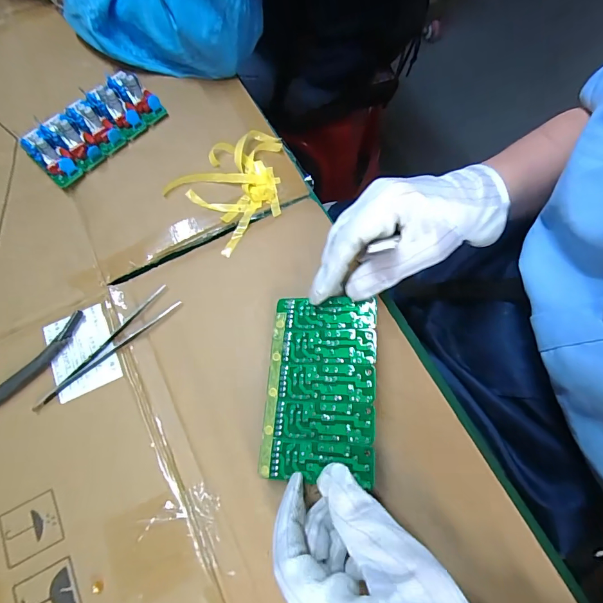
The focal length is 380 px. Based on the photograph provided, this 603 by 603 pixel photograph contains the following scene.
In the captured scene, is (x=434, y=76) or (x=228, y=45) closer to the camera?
(x=228, y=45)

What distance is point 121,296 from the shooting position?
33.3 centimetres

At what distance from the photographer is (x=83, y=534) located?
0.869ft

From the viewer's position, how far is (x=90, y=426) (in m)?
0.294

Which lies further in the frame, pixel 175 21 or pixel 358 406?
pixel 175 21

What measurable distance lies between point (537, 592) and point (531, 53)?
1.941m

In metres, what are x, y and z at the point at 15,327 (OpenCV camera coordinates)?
(-0.243, 0.022, 0.325)

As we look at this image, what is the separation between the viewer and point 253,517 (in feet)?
0.884

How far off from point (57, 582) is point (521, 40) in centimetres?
205.8

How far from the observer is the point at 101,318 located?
32.3 cm

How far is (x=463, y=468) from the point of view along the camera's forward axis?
0.271 m

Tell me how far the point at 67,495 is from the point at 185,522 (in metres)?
0.089

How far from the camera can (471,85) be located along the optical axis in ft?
4.902

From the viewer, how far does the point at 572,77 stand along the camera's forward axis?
1.629m

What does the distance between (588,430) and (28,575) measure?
1.291ft

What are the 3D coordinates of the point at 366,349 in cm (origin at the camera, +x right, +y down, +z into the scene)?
(4.6, 3.4, 27.0)

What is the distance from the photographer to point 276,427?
0.878 ft

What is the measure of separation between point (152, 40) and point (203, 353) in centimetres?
32.3

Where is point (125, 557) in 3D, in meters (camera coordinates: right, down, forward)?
(-0.120, 0.173, 0.260)

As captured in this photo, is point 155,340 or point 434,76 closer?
point 155,340

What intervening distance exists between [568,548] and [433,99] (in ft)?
4.937

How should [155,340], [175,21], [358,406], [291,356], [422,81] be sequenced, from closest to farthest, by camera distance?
[358,406]
[291,356]
[155,340]
[175,21]
[422,81]

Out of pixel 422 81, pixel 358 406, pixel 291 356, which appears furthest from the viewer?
pixel 422 81
